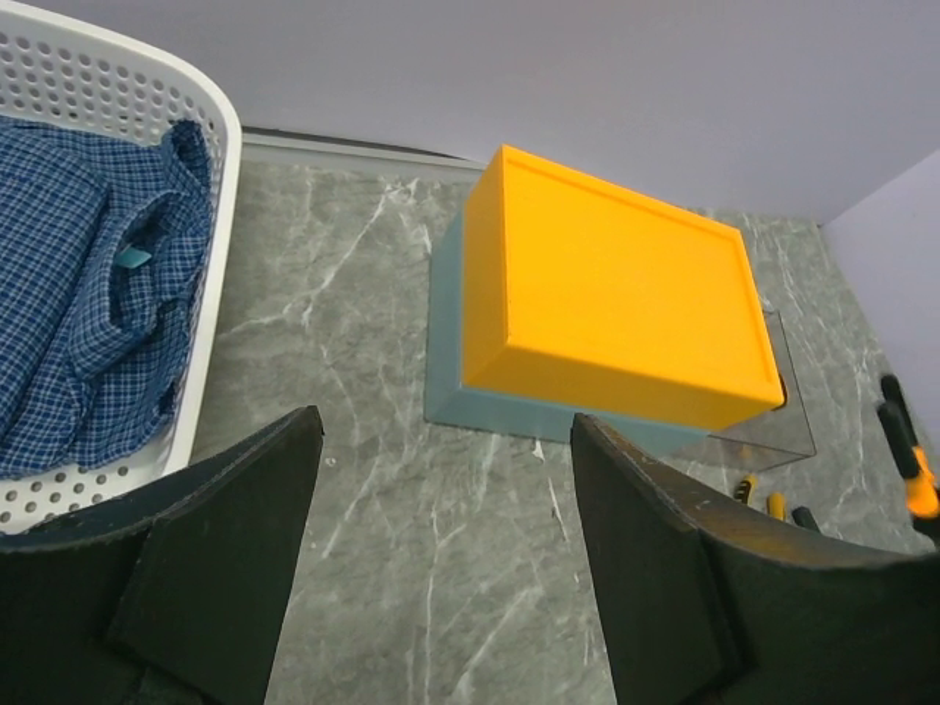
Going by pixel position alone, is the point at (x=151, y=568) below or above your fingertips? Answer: Below
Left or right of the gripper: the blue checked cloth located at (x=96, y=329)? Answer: left
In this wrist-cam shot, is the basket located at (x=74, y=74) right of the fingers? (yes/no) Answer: No
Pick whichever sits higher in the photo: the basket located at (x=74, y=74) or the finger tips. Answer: The basket located at (x=74, y=74)
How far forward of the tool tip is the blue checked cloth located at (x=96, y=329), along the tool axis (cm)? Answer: 13.1
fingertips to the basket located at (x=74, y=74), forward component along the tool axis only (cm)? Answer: 32.2
